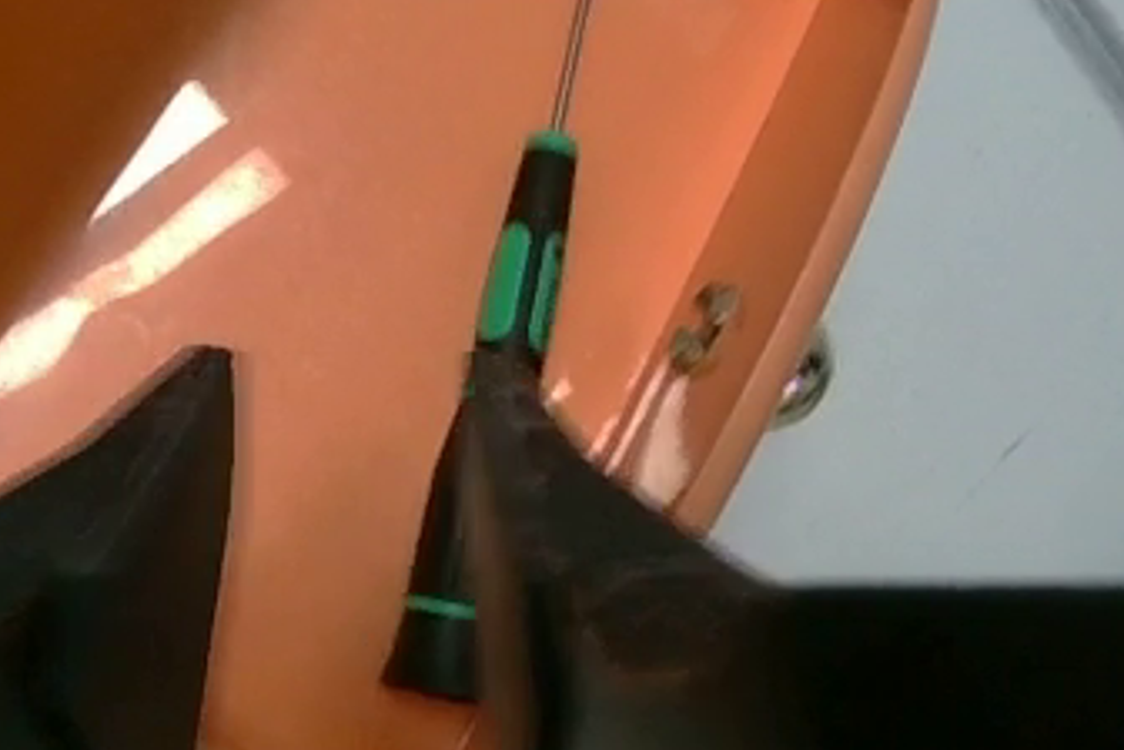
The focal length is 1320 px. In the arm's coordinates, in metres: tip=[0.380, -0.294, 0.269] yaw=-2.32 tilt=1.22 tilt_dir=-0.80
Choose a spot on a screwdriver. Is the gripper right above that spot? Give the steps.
Screwdriver: pixel (433, 651)
Going straight down, the gripper lands at: (307, 477)
Gap right in the image ≈ 0.020 m
Gap up in the image ≈ -0.028 m
Image right, in the arm's axes = (cos(yaw), sin(yaw)) = (cos(-2.32), sin(-2.32)) = (-0.681, -0.732)
Image up, in the arm's axes = (-sin(yaw), cos(yaw)) = (0.732, -0.681)
Move = gap right × image right + gap up × image up = 0.020 × (-0.681, -0.732) + (-0.028) × (0.732, -0.681) = (-0.034, 0.004) m
Goal = tip + move = (0.380, -0.294) + (-0.034, 0.004) = (0.346, -0.290) m
Distance to move = √((-0.034)² + 0.004²) = 0.034 m
Lined up (within 0.02 m)? 0.034 ≥ 0.02, so no
